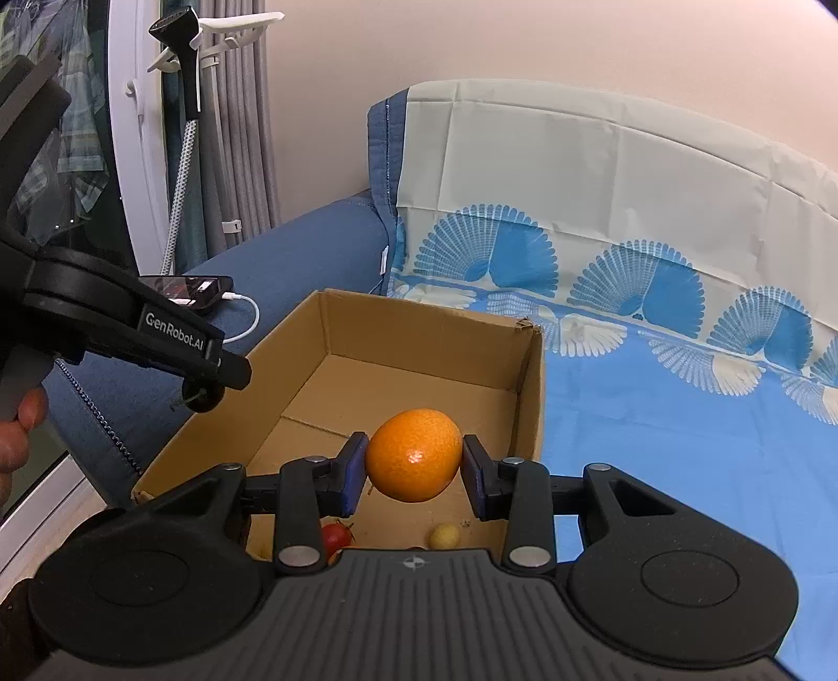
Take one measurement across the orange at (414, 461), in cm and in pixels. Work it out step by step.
Physical size ≈ 3.3 cm
Endpoints: (414, 408), (414, 503)
Apparent size = 503 − 408 = 95 px
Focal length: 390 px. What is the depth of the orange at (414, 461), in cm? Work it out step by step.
Depth = focal length × physical size / apparent size = 390 × 3.3 / 95 = 13.5 cm
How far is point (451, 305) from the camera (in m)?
0.73
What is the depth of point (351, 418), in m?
0.45
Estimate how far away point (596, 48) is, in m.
0.55
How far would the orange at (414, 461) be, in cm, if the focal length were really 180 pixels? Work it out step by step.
Depth = focal length × physical size / apparent size = 180 × 3.3 / 95 = 6.3 cm
